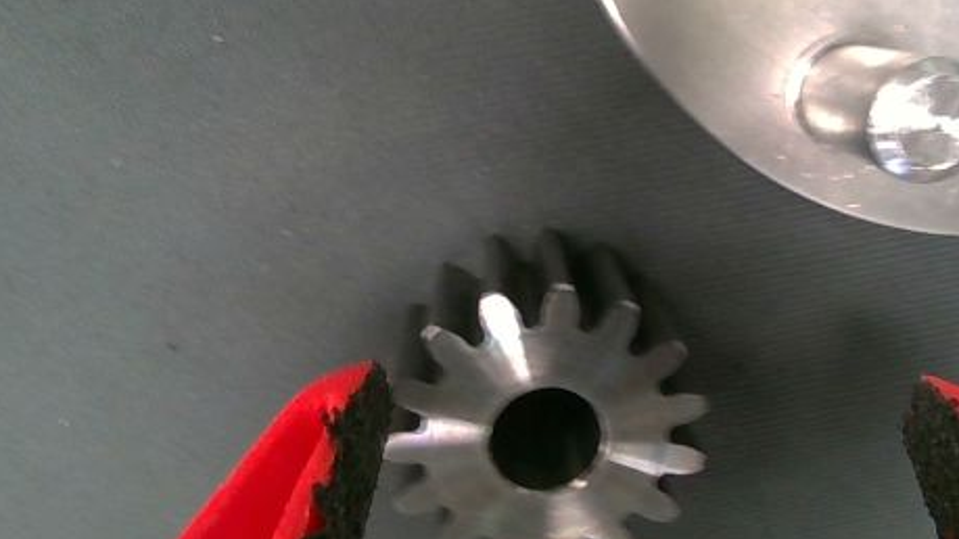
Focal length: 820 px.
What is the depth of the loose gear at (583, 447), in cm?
10.5
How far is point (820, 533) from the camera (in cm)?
13.2
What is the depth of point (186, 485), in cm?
11.9
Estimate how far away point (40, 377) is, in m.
0.11
